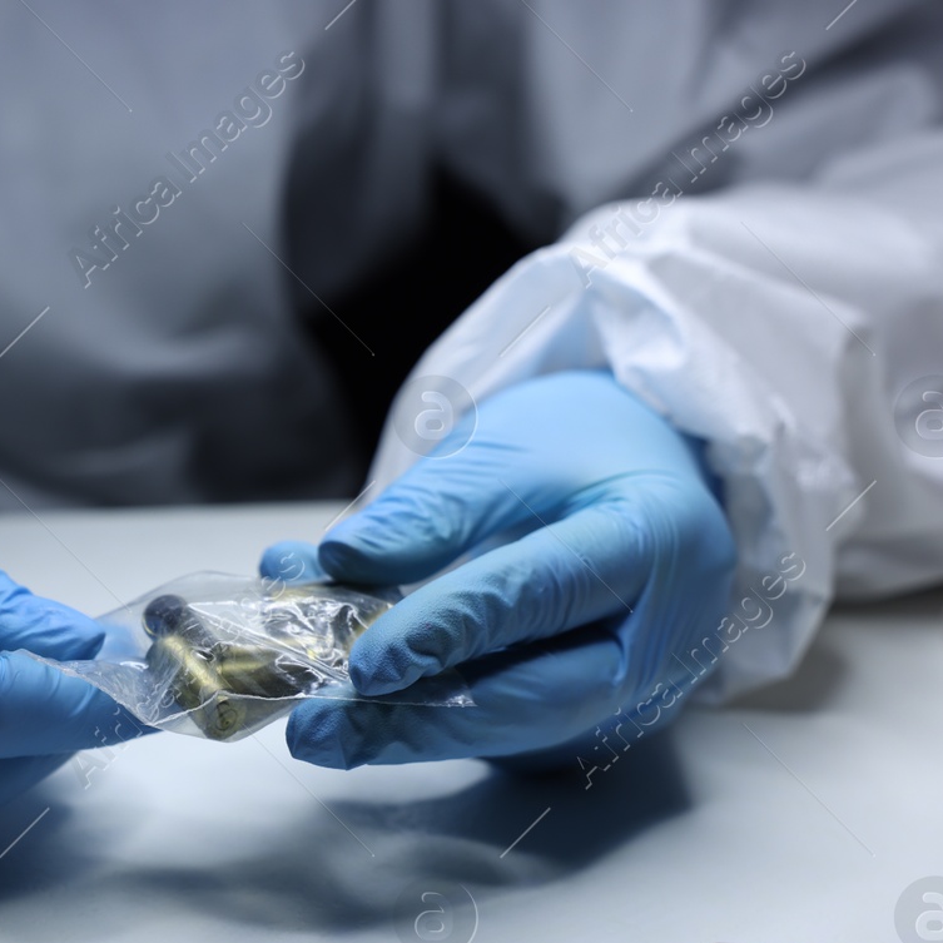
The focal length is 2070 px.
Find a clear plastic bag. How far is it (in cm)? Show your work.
Pixel: (241, 651)
Edges: (48, 660), (452, 671)
Size in pixels = sqrt((452 - 48)^2 + (671 - 660)^2) = 404 px
Actual size ≈ 7.5 cm
Distance = focal length * actual size / size in pixels = 2070 * 7.5 / 404 = 38.4 cm
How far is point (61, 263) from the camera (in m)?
0.55
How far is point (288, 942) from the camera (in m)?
0.38
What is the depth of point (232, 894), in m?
0.39
